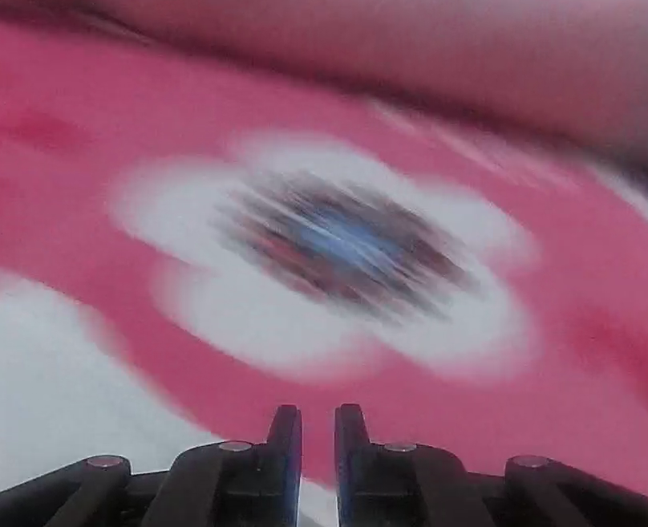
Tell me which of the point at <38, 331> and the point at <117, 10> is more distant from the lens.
The point at <117, 10>.

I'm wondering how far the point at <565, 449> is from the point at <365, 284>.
Roughly 139 millimetres.

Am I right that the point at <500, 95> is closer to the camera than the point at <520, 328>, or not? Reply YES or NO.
NO.

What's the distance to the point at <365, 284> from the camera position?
Roughly 329 millimetres.

